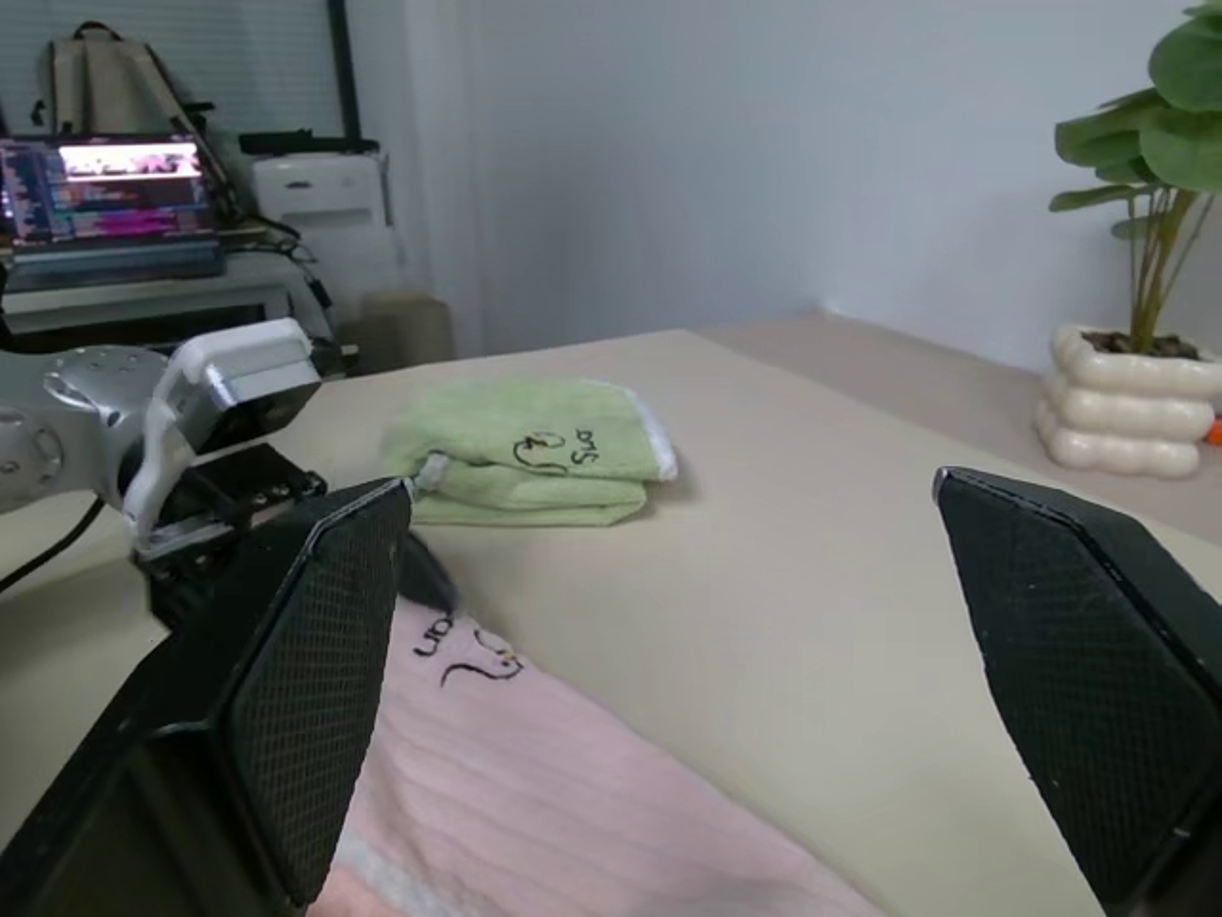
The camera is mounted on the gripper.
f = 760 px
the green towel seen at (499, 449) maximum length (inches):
6.6
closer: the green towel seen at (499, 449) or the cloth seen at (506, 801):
cloth
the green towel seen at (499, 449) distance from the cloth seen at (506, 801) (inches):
8.6
